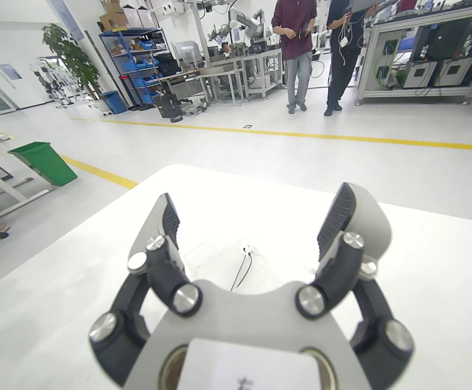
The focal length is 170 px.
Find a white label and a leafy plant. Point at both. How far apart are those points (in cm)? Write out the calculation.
White label: pixel (214, 365), depth: about 4.2 cm
Leafy plant: pixel (61, 44), depth: about 341.7 cm
Gap in the image plane: about 494.0 cm
Depth gap = 341.7 - 4.2 = 337.5 cm
Distance = sqrt(gap in the image plane^2 + depth gap^2) = sqrt(494.0^2 + 337.5^2) = 598.3 cm
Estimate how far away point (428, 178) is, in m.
1.212
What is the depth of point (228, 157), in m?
1.898
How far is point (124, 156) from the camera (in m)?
2.303
